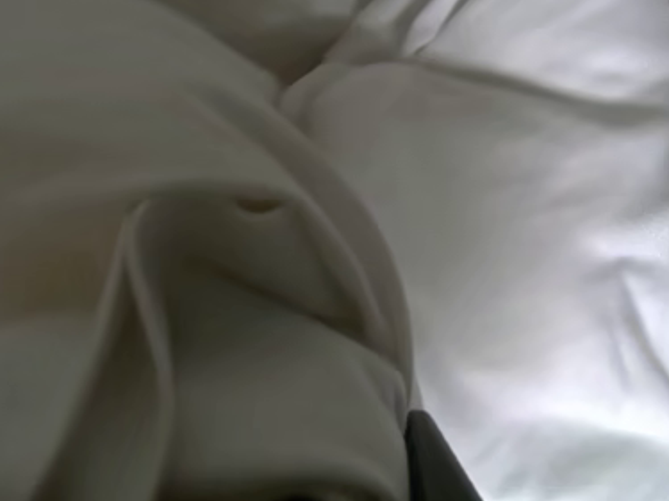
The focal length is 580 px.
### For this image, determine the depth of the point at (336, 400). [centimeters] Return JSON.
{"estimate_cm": 9.7}

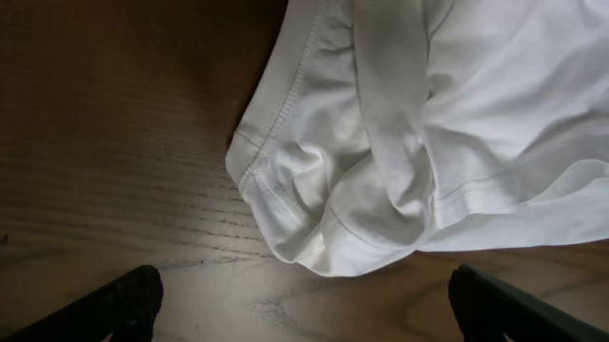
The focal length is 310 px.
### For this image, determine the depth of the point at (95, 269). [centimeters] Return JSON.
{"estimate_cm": 18.6}

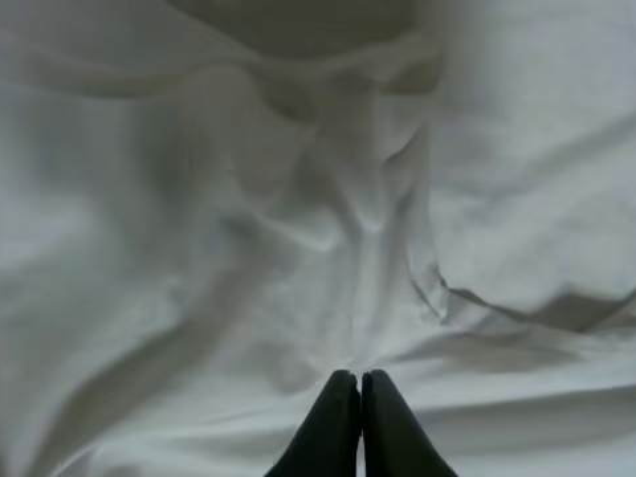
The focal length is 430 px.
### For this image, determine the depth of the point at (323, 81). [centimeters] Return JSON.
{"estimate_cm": 13.8}

